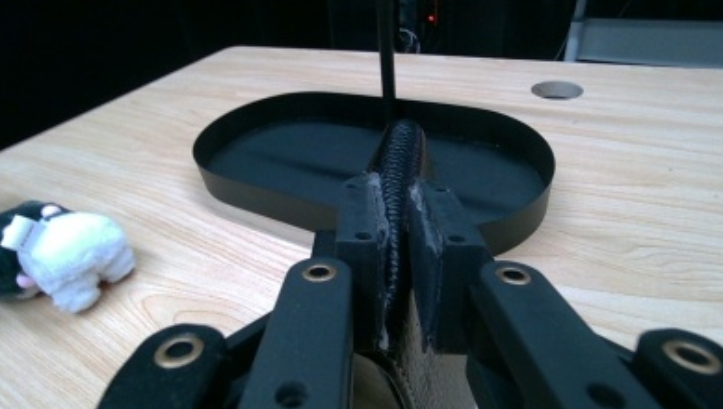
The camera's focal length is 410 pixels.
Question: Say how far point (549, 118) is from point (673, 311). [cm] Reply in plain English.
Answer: distance from point (549, 118) to point (673, 311) is roughly 21.9 centimetres

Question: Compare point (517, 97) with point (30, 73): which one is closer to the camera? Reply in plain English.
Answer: Of point (517, 97) and point (30, 73), the camera is closer to point (517, 97).

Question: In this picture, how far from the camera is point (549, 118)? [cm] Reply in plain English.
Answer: The z-distance from the camera to point (549, 118) is 37.3 centimetres.

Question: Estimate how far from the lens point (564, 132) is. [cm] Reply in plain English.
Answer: Seen from the camera, point (564, 132) lies at a depth of 35.0 centimetres.

